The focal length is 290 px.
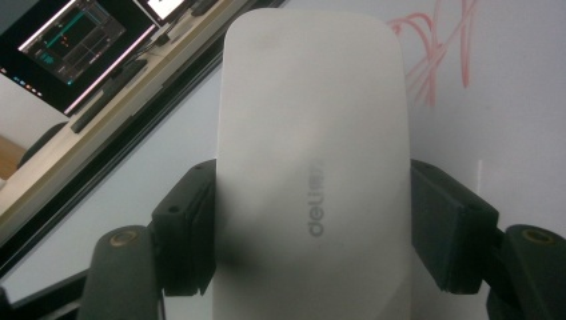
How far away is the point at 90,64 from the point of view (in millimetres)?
1347

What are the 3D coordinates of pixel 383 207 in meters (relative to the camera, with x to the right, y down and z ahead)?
(0.031, 0.014, 0.089)

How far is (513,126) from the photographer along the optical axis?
12.6cm

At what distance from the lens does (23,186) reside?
115.2cm

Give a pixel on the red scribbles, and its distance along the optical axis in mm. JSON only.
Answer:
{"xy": [433, 60], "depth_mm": 130}

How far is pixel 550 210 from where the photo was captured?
4.81 inches

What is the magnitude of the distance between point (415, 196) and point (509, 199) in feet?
0.22

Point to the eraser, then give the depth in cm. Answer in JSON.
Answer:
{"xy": [307, 166], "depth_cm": 9.0}

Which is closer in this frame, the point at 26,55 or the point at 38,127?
the point at 26,55

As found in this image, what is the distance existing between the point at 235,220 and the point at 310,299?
0.03 metres

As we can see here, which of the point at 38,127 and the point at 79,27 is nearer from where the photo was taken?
the point at 79,27

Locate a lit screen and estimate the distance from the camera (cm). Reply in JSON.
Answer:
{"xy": [74, 34], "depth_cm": 127.0}

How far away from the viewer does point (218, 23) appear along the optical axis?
121.3 centimetres

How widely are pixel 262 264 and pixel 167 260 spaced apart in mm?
27

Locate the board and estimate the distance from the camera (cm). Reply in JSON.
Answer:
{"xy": [507, 134], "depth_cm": 12.6}

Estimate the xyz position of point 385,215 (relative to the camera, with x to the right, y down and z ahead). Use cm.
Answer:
(3.1, 1.7, 8.9)

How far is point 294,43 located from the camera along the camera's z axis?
97 mm

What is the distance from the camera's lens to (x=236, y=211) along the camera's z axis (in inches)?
3.44

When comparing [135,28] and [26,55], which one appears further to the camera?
[135,28]

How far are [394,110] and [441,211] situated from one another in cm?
3.6

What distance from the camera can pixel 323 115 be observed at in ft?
0.30
